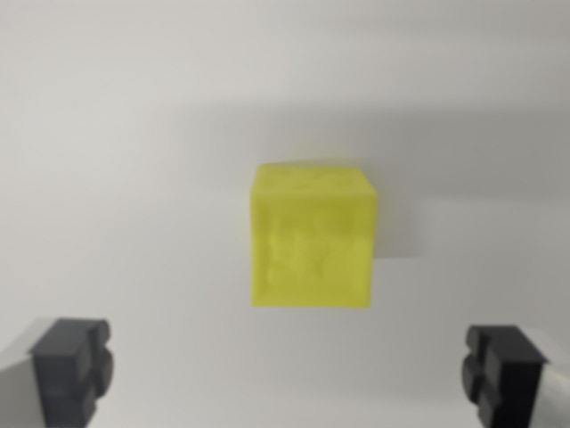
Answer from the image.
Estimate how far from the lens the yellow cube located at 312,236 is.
Maybe 195 mm.
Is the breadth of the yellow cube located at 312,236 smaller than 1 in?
No
